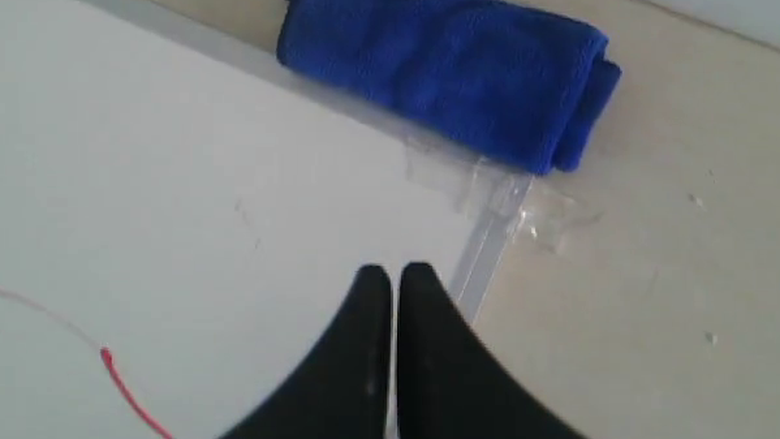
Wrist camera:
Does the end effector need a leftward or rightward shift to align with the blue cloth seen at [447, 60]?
Right, as far as I can tell.
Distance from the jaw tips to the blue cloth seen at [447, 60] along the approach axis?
Close to 7.0 inches.
